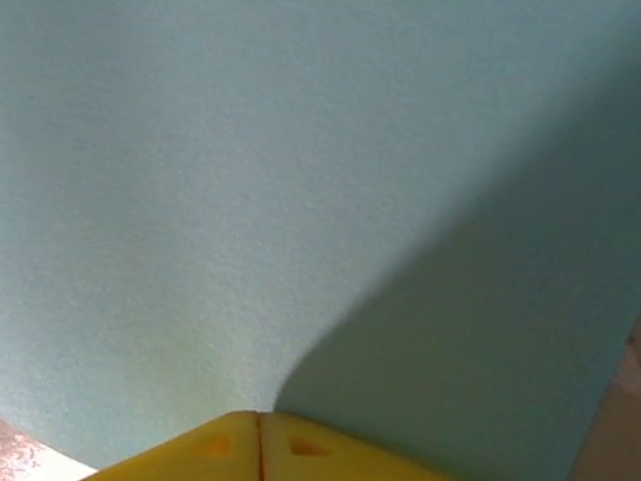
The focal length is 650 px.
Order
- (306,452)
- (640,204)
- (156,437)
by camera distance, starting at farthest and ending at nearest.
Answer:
1. (156,437)
2. (306,452)
3. (640,204)

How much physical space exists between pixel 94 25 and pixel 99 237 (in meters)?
0.032

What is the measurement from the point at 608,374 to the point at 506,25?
36 mm

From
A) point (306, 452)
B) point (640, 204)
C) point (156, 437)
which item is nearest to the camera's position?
point (640, 204)

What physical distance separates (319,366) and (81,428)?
0.186 feet

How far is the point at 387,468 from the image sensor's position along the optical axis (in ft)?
0.250

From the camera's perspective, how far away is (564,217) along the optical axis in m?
0.065

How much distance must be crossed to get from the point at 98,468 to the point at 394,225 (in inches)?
3.16

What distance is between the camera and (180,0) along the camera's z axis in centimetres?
7.6

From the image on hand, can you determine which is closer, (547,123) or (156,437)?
(547,123)

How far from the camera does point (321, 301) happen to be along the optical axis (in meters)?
0.082

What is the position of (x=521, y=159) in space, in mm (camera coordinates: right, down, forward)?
(19, -8, 65)

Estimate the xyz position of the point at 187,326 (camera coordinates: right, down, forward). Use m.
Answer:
(-0.020, 0.013, 0.095)

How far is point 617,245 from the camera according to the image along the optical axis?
0.064m

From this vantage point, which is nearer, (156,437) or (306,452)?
(306,452)

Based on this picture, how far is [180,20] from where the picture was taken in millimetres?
77

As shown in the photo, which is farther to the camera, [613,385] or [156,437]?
[156,437]

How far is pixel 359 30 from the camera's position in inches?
2.66

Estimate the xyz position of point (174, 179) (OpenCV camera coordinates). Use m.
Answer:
(-0.020, -0.008, 0.086)

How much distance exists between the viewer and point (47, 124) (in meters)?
0.094

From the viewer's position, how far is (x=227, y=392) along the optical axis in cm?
9.6
